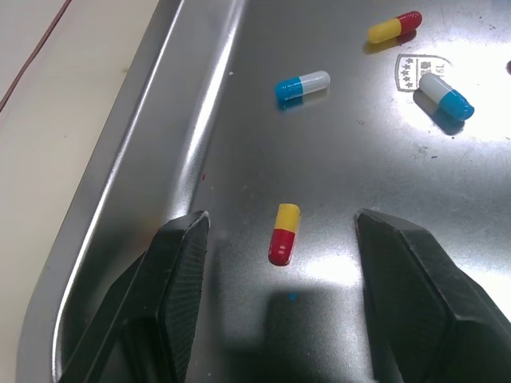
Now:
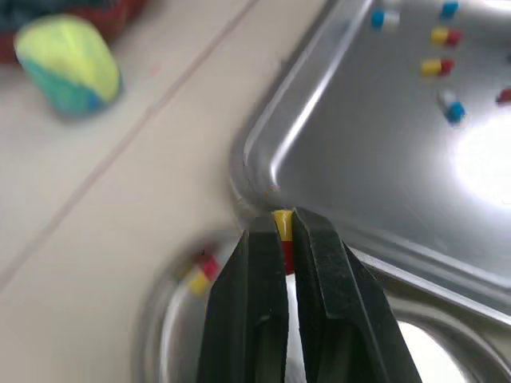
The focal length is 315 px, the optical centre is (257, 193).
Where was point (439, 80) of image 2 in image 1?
[403, 46]
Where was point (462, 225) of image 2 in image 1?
out of view
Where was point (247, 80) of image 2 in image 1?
[72, 125]
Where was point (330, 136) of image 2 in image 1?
[236, 209]
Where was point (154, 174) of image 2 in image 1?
out of view
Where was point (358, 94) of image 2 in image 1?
[270, 105]
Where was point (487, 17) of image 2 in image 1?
out of view
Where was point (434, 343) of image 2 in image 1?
out of view
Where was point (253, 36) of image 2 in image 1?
[79, 38]
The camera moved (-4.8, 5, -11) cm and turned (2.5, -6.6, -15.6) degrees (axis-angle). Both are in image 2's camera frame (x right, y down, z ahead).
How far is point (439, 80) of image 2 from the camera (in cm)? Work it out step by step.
Match in image 1: (403, 46)
Lens distortion: small
Without the rotation = (403, 46) rotated by (-2.5, 6.6, 15.6) degrees = (482, 104)
Disparity in x = 482 - 439 = 43 px
Pixels from centre = 482 - 257 = 225 px
Depth = (focal length * move right - pixels from centre * move ahead) / disparity = (315 * (-4.8) - 225 * (-11)) / 43 = (-1512 - (-2475)) / 43 = 963 / 43 = 22.4 cm
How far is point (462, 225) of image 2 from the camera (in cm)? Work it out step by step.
Match in image 1: out of view, so can't triangulate
Estimated depth ≈ 17.4 cm
